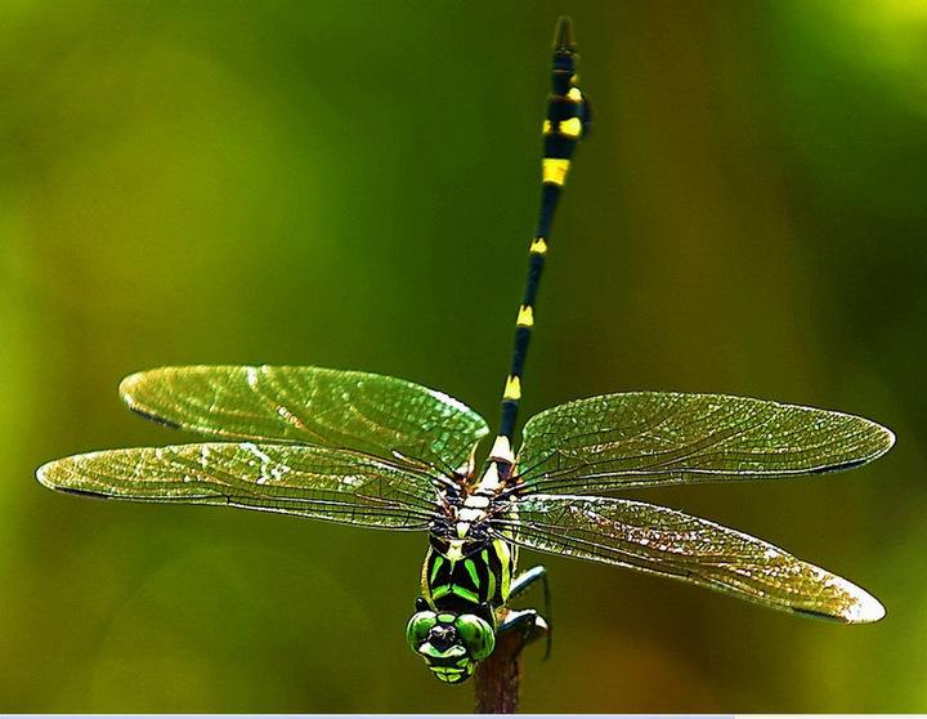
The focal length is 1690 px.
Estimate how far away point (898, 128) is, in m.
0.206
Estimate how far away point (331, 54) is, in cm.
21.9
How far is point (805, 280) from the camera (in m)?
0.210
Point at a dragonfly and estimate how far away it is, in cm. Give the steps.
Location: (501, 488)
Endpoints: (50, 463), (887, 450)
Apparent size = √((887 - 50)² + (463 - 450)²) = 837 px
Actual size ≈ 8.5 cm
Distance = focal length · actual size / apparent size = 1690 · 8.5 / 837 = 17.2 cm
